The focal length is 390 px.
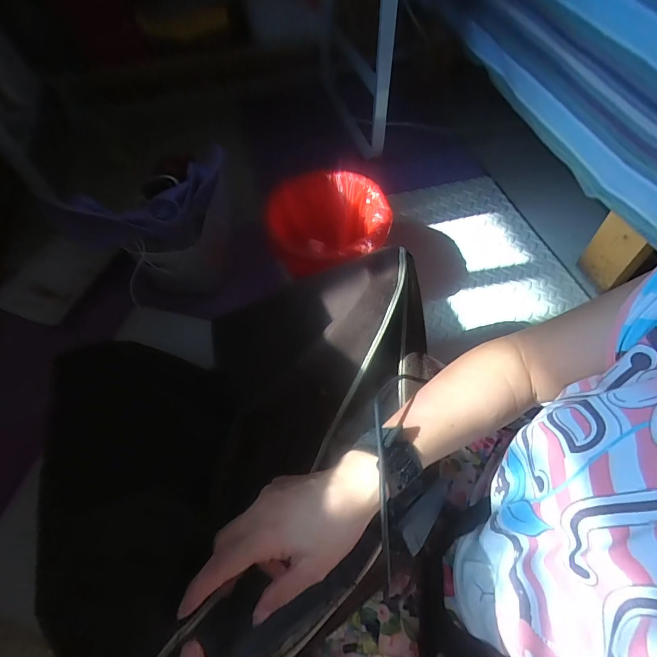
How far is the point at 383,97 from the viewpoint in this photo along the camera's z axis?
97.6 cm

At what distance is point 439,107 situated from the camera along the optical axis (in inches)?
37.74

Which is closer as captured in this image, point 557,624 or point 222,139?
point 557,624

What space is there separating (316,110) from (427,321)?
0.655m

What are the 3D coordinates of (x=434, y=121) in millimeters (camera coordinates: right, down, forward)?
(280, -549, 1030)

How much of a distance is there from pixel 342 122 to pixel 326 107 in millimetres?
55

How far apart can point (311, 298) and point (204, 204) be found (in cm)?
37.3

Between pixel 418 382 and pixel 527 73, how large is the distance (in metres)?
0.454

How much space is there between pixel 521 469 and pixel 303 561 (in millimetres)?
185

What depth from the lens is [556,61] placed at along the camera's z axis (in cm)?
45.5

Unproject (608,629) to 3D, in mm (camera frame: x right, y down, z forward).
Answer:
(167, 179, 232)

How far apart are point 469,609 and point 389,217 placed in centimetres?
51.9

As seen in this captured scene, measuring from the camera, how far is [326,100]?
100.6cm

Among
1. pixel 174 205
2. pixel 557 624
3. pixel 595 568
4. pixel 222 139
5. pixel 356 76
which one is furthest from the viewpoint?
pixel 222 139

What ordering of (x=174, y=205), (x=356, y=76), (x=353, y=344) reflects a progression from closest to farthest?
(x=353, y=344)
(x=174, y=205)
(x=356, y=76)

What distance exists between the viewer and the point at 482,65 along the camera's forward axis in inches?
25.54

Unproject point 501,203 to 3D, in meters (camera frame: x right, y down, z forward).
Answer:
(0.377, -0.274, 0.851)

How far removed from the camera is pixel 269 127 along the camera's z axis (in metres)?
1.052

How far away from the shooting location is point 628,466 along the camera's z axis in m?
0.225

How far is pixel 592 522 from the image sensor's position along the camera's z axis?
0.781ft

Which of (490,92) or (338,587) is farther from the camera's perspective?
(490,92)

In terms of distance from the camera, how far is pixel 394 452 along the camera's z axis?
308 mm

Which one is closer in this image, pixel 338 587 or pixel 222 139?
pixel 338 587
